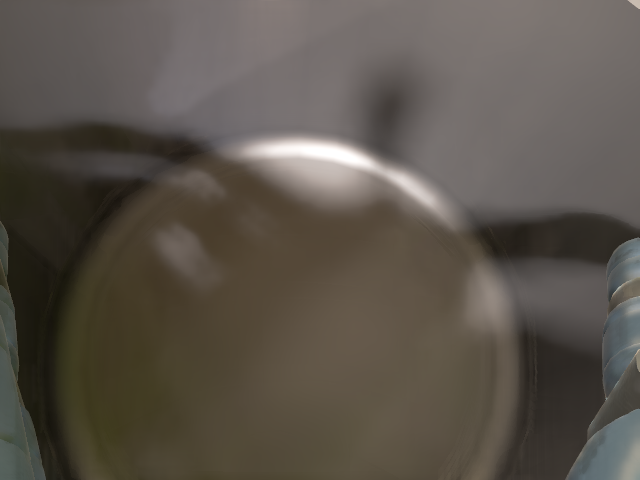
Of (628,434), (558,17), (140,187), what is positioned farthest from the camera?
(140,187)

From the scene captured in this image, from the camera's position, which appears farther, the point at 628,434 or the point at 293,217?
the point at 293,217

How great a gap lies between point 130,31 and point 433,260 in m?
0.154

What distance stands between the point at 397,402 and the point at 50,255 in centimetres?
14.8

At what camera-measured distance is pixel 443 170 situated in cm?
22.2

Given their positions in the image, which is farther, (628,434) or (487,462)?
(487,462)

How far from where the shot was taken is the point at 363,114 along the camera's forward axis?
0.715ft

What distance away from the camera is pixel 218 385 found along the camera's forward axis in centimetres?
19.3

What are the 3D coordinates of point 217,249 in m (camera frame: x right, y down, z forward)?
(-0.046, 0.004, 0.216)

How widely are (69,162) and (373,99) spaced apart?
0.123 m

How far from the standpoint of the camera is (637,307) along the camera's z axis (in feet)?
0.323

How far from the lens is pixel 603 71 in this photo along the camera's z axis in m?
0.139

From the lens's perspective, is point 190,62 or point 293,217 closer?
point 190,62

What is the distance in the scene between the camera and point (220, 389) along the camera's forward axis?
193 millimetres

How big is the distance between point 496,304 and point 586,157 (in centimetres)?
8.1

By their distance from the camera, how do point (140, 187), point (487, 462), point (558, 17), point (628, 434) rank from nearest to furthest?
1. point (628, 434)
2. point (558, 17)
3. point (487, 462)
4. point (140, 187)

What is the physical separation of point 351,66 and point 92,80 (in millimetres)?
96

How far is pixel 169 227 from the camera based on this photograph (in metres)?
0.218

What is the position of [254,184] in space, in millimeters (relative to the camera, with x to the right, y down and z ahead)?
(-31, -27, 231)

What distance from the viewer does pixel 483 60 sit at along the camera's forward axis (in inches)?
6.57

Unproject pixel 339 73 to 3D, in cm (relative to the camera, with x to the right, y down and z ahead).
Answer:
(0.8, -6.9, 19.9)

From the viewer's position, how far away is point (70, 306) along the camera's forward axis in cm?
19.4

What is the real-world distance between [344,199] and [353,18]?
84 millimetres
